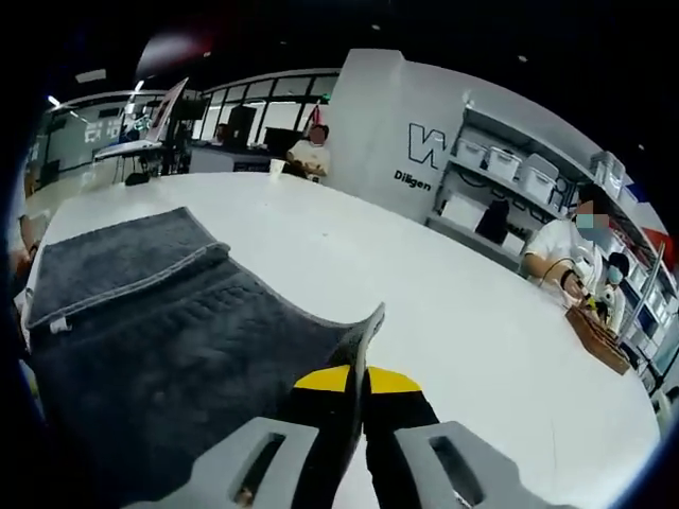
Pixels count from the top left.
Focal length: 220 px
From the camera's point of view, which is nearer: pixel [403, 263] or pixel [296, 94]?
=> Closer: pixel [403, 263]
From the camera's point of view, which is nearer: pixel [274, 375] or pixel [305, 89]?
=> Closer: pixel [274, 375]
From the camera's point of view, which is nearer: pixel [270, 151] or pixel [358, 455]?
=> Closer: pixel [358, 455]
camera to pixel [316, 94] distance pls
=> Depth: 3.02 m.
Can you measure pixel [403, 263] to pixel [316, 94]?
=> The distance is about 3.98 m.
What's the 3D distance pixel [305, 89] to pixel [358, 455]?
=> My estimate is 4.52 m.
Can you measure pixel [270, 151] to pixel [274, 375]?
=> roughly 3.11 m
